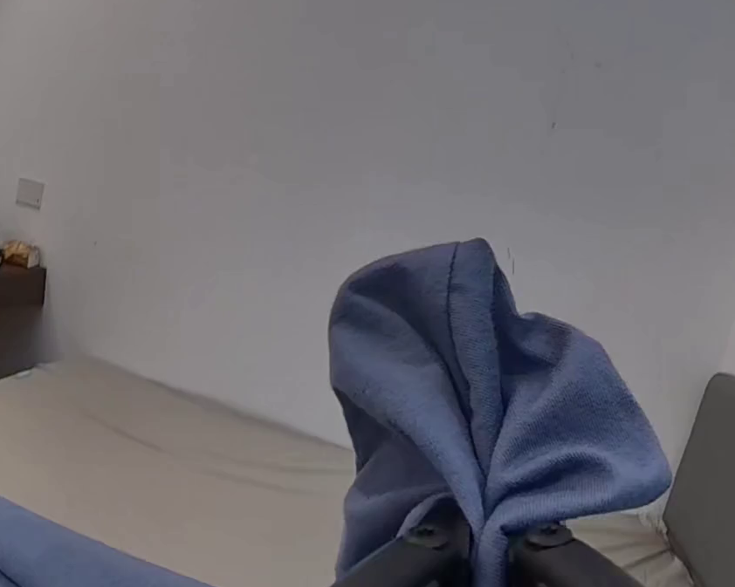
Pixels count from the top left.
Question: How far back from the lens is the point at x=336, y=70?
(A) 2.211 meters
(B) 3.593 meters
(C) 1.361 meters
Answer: C

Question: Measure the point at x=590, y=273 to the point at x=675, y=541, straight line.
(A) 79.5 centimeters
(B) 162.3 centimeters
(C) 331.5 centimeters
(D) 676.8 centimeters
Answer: A

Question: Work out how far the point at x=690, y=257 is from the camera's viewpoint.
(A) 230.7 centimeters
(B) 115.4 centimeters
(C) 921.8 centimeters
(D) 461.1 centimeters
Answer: B

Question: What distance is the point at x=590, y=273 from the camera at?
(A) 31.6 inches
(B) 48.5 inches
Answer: B

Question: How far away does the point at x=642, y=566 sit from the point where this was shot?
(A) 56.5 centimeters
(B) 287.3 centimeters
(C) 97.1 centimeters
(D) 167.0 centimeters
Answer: C

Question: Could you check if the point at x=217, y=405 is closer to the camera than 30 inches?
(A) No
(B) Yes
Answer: A

